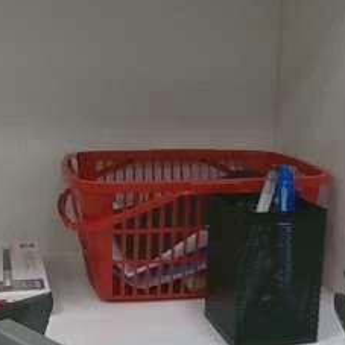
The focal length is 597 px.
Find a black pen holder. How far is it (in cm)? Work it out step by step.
Location: (265, 272)
Edges: (209, 272), (321, 274)
Span in pixels = √((321 − 209)² + (274 − 272)²) = 112 px
True span ≈ 8.9 cm
Depth = focal length × true span / span in pixels = 597 × 8.9 / 112 = 47.4 cm
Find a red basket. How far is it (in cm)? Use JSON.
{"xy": [157, 217], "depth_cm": 51.7}
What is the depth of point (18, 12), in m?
0.63
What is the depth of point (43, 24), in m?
0.64
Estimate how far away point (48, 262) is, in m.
0.65
